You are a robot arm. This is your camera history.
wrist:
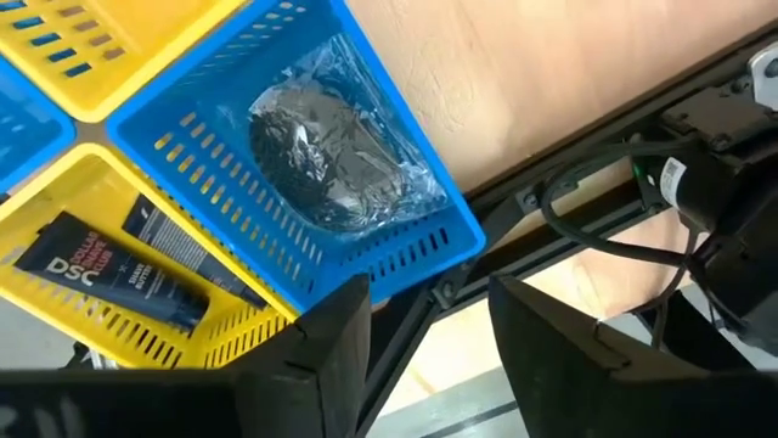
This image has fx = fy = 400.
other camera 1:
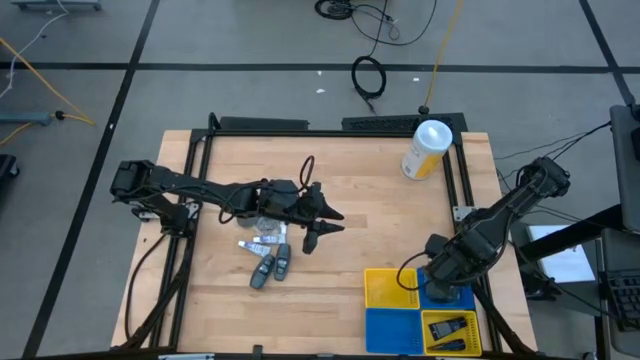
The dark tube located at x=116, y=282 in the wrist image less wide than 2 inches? Yes
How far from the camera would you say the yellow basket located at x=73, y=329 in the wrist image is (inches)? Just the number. 8.8
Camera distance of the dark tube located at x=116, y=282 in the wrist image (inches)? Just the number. 9.4
